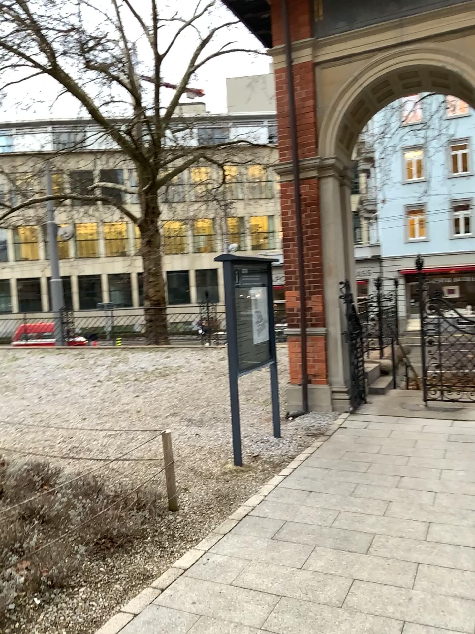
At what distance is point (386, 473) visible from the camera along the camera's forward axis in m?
4.47

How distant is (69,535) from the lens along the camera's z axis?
3.09 metres

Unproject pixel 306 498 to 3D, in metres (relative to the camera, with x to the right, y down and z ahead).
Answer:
(0.53, 1.42, 3.97)

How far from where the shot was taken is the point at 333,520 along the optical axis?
139 inches

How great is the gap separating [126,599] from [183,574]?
1.13 feet

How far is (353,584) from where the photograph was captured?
273 centimetres

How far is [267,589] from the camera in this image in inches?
107

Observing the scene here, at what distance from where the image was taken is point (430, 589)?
2.67 metres

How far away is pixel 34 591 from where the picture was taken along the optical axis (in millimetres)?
2762

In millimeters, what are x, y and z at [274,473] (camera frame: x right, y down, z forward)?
(335, 1427, 4617)

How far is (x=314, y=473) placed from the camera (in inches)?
179

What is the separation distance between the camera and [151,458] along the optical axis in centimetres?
477

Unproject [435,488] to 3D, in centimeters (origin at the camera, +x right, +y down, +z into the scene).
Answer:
(154, 137, 407)

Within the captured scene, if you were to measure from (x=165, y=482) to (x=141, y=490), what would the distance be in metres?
0.25
